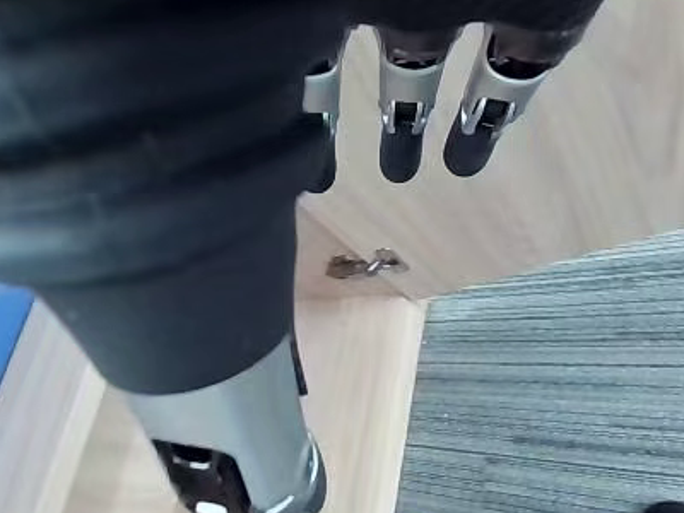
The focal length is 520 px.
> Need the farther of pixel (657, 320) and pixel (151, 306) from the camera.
That would be pixel (657, 320).
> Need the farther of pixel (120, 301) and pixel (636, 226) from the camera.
That would be pixel (636, 226).
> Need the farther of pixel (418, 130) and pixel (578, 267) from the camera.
That would be pixel (578, 267).
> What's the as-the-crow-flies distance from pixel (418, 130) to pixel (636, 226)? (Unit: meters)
Just about 0.513 metres.
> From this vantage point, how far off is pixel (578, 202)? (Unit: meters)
Depth: 0.537 metres.
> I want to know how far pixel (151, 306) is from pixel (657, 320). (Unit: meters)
Roughly 0.658 metres in a straight line.
